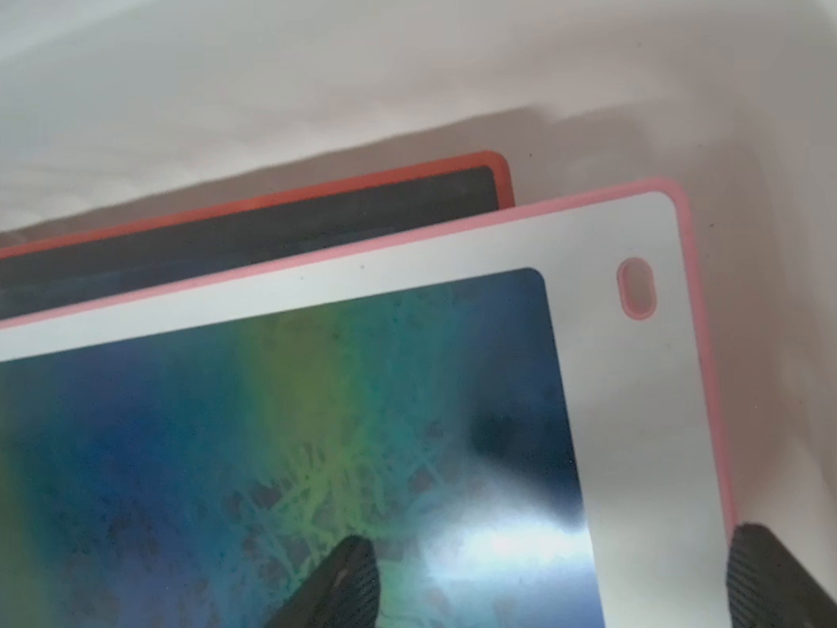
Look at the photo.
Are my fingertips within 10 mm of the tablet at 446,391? no
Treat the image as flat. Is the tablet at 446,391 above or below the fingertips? above
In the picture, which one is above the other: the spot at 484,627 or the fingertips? the fingertips
